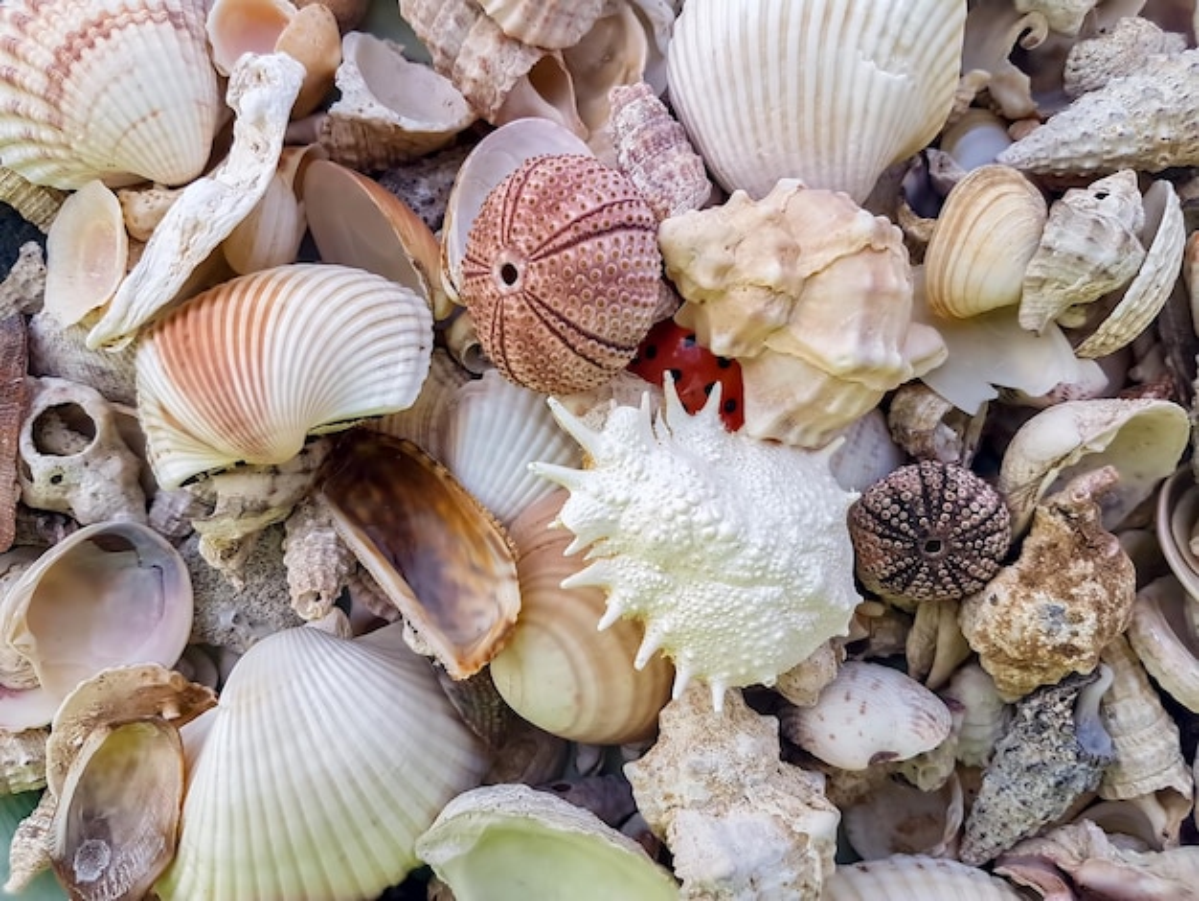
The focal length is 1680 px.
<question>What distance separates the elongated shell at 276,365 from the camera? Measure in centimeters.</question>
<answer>26.4 centimeters</answer>
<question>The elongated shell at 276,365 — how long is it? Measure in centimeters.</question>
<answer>4.8 centimeters</answer>
